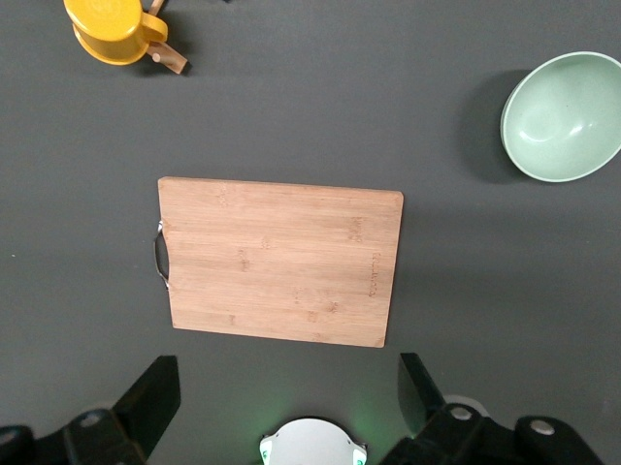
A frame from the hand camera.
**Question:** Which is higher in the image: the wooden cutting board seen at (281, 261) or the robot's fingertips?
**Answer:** the wooden cutting board seen at (281, 261)

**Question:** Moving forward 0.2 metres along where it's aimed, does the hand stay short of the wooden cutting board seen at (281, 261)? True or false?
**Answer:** true

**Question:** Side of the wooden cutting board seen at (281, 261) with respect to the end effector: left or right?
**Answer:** left

